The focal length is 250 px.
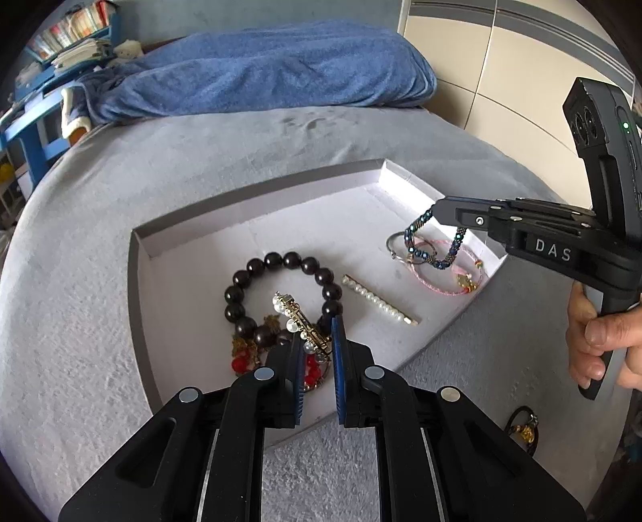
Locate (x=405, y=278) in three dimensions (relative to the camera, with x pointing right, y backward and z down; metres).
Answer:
(0.072, -0.203, 0.011)

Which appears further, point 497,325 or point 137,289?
point 497,325

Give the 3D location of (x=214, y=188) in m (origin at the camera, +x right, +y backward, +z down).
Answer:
(-0.133, -0.277, -0.095)

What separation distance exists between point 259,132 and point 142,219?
0.950ft

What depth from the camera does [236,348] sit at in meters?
0.144

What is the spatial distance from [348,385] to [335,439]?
7.2cm

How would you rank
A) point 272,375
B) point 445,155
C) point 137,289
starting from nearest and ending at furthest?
1. point 272,375
2. point 137,289
3. point 445,155

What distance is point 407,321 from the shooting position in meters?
0.173

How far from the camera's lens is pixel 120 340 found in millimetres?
134

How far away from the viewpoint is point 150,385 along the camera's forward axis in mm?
95

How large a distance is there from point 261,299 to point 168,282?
8.2 centimetres

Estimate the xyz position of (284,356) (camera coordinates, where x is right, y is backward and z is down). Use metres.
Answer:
(-0.014, -0.091, 0.035)

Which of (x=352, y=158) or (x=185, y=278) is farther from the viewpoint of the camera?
(x=352, y=158)

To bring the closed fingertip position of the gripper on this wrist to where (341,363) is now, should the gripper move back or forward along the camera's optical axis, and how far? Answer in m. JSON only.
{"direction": "back", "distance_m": 0.044}

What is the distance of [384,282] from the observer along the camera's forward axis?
198 millimetres

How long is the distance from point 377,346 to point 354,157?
31.7 centimetres

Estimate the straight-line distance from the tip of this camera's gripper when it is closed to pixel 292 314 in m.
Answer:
0.017

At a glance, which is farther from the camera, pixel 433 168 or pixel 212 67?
pixel 212 67

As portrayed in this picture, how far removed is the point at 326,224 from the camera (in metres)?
0.238

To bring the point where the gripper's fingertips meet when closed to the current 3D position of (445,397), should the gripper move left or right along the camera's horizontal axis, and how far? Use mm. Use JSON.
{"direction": "right", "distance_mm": 40}

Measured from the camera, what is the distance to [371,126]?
53.1 centimetres

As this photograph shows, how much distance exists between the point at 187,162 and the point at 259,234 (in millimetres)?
225

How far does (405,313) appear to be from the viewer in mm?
179

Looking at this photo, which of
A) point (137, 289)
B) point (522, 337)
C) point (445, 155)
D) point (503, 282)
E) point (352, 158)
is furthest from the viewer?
point (445, 155)

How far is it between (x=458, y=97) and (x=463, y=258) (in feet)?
5.029

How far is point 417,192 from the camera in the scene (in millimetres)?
265

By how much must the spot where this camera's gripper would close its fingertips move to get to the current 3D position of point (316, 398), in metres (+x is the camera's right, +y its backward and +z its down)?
(-0.002, -0.001, 0.044)
